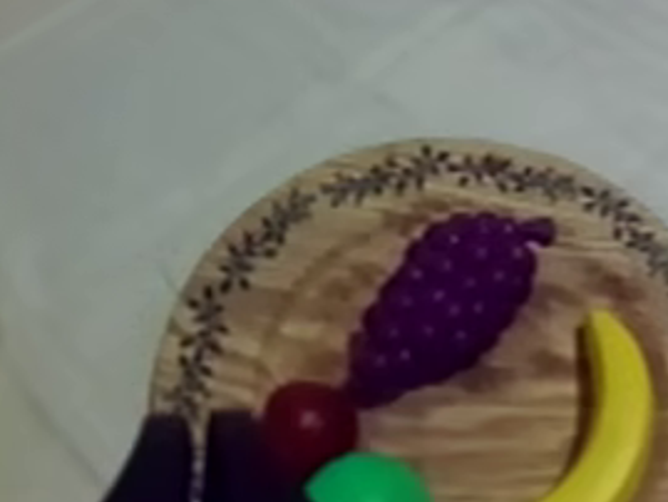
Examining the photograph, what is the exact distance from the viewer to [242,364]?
0.51 metres

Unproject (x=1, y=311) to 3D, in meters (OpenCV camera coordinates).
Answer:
(-0.192, 0.036, 0.535)

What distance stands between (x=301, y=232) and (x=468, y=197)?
0.336 ft

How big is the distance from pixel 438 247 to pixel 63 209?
0.23 meters

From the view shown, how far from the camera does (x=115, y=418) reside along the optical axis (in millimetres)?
500

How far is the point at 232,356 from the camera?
51.2 cm

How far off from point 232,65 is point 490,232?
239mm

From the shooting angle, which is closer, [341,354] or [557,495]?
[557,495]

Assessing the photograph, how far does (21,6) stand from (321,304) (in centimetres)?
32.4

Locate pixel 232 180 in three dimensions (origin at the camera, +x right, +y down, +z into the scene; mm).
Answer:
(-63, -44, 591)

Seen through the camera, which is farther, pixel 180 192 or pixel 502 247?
pixel 180 192

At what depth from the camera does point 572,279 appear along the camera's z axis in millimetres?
547

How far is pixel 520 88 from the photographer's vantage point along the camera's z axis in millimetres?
636

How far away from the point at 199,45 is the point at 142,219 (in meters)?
0.15

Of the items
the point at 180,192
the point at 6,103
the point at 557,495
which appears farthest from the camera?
the point at 6,103

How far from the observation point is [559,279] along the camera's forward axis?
54.7 cm

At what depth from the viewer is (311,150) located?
1.980 ft

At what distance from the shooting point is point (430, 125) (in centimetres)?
61.7

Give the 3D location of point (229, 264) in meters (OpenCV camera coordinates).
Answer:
(-0.059, 0.008, 0.542)

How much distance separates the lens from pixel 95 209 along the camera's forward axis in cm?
57.6

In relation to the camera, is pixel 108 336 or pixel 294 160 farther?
pixel 294 160

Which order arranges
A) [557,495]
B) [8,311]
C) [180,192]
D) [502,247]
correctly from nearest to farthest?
1. [557,495]
2. [502,247]
3. [8,311]
4. [180,192]

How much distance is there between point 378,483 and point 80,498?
0.16 meters
